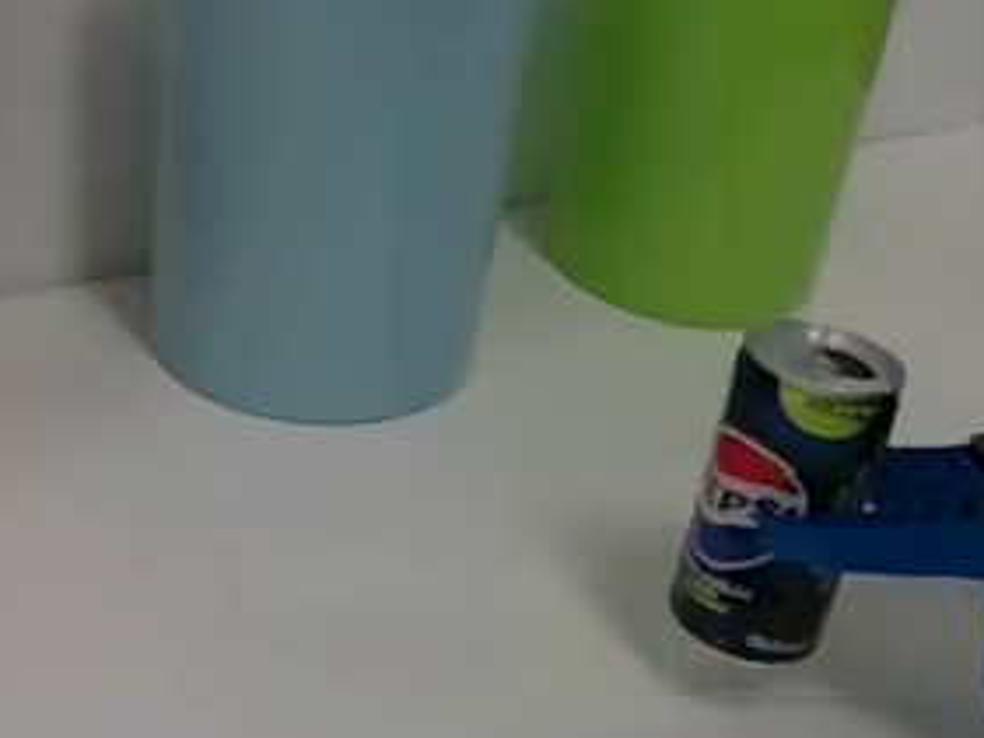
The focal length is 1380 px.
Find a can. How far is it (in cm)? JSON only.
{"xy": [800, 424], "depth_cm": 38.2}
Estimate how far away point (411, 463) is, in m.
0.53
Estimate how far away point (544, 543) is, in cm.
49.9
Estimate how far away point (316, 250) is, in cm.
50.8
